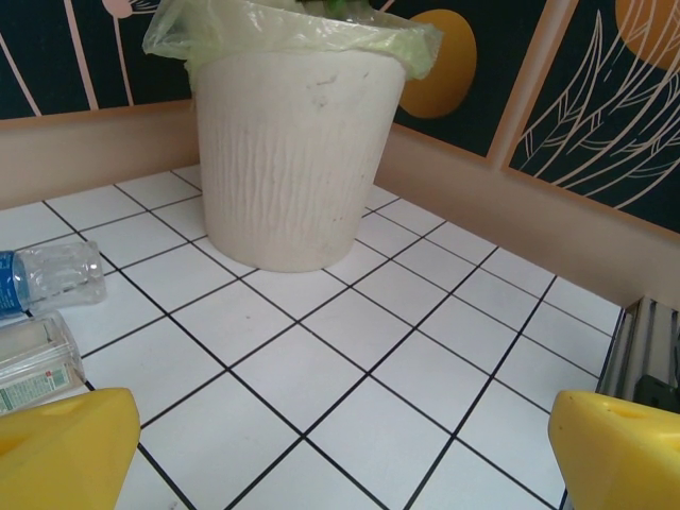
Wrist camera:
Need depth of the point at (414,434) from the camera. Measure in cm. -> It's roughly 38.5cm from the lens.
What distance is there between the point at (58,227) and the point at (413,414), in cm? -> approx 49.2cm
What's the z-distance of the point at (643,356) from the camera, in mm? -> 537mm from the camera.
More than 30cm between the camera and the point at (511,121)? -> Yes
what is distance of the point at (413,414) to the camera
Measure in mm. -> Estimated at 402mm.
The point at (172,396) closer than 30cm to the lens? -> No
